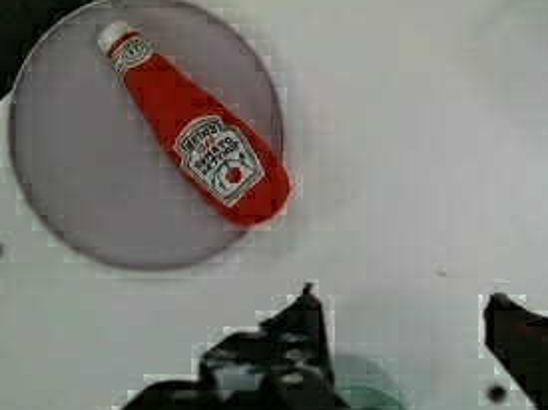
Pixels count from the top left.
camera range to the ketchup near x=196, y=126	19 in
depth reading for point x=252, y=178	19 in
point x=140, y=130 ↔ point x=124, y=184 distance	2 in
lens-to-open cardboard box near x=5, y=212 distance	not visible
